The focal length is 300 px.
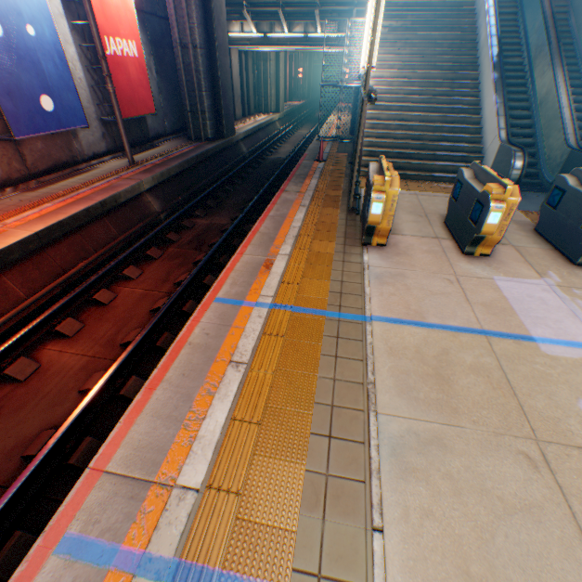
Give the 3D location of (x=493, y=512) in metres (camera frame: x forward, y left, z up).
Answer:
(2.39, -1.63, -1.78)

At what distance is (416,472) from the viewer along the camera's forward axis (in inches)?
103

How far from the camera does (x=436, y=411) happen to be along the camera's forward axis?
3.11m

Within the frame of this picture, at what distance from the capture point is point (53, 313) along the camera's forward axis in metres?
5.64

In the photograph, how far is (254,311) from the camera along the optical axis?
173 inches

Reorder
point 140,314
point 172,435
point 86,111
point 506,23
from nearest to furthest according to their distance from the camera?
point 172,435
point 140,314
point 86,111
point 506,23

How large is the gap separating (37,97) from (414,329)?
11.1m

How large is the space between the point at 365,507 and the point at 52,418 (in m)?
4.47

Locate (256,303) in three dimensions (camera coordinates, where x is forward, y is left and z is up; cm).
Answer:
(455, 53, -20)

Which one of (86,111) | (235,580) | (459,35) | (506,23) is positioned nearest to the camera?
(235,580)

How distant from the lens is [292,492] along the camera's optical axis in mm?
2496

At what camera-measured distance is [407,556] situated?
216cm

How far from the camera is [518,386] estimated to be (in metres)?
3.39

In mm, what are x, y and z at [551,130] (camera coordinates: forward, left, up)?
(9671, -8470, 5218)

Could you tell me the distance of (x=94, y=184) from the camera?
9.17m

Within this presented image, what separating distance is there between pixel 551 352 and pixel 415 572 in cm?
325

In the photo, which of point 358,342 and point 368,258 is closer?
point 358,342

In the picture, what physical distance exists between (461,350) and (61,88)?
12.2 metres

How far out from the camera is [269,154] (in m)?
18.4

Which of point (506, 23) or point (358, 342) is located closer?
point (358, 342)

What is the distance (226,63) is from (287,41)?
5.99 m

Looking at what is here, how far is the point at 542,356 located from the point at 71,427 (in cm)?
615

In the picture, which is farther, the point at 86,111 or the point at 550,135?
the point at 86,111
